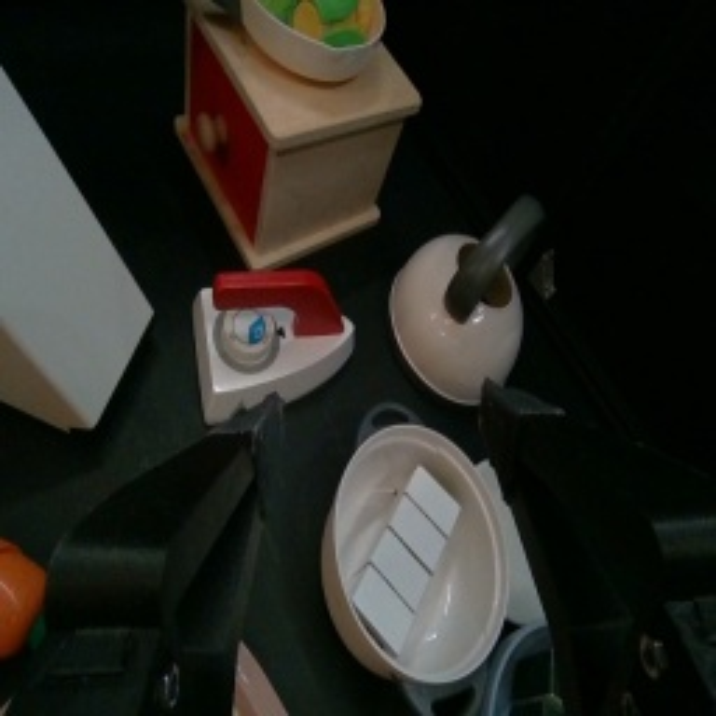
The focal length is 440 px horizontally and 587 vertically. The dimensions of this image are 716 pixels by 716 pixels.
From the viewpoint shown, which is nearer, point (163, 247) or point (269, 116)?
point (269, 116)

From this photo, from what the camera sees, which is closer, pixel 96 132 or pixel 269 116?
pixel 269 116

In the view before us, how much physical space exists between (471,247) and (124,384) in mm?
281

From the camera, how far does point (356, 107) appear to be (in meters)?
0.339

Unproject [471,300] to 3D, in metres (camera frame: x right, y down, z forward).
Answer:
(0.084, -0.031, 0.335)

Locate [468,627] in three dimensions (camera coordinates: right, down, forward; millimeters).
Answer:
(68, 129, 275)

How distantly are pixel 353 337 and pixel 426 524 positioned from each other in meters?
0.127

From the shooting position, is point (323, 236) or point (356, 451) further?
point (323, 236)

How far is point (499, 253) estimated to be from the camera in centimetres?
32.0

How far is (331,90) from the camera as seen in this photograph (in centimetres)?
33.6

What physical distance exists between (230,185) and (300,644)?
276mm

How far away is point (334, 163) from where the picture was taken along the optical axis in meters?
0.359

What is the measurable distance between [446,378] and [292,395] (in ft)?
0.420

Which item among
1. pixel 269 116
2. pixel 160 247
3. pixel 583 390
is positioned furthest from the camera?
pixel 583 390

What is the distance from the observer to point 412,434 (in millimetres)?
303

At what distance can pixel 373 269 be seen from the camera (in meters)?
0.428

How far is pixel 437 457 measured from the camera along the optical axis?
1.010 ft

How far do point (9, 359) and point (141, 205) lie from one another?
17.3cm

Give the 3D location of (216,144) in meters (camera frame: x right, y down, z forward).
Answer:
(-0.121, -0.134, 0.369)

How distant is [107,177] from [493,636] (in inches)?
15.54

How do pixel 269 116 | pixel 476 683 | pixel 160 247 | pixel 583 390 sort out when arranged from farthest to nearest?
pixel 583 390 > pixel 160 247 > pixel 269 116 > pixel 476 683

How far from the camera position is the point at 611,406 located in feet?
1.434

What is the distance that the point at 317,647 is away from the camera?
268 mm
